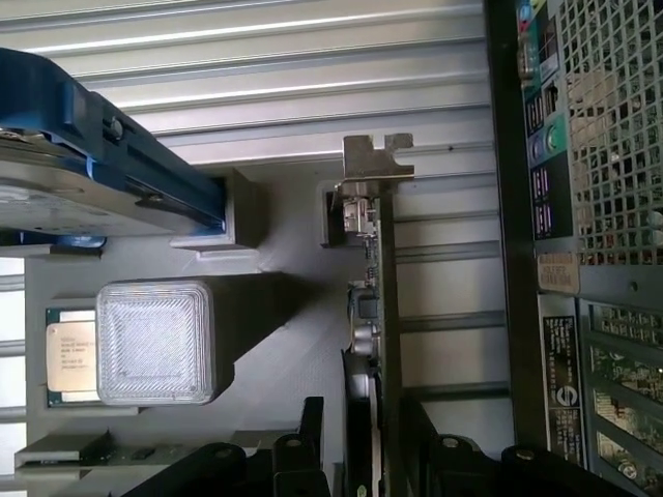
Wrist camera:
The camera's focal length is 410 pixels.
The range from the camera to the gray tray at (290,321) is 23 cm.
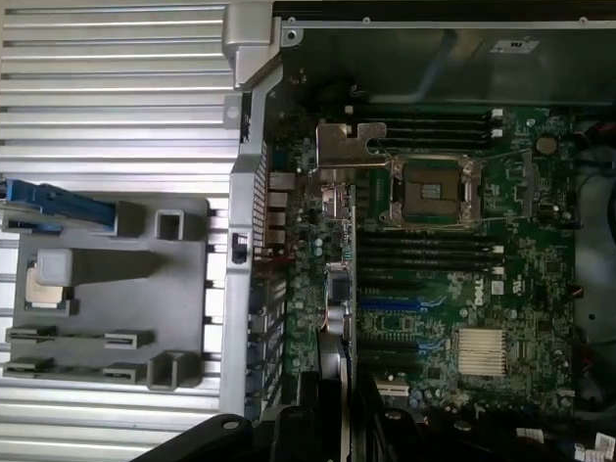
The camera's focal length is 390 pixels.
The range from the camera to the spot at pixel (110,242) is 43 cm.
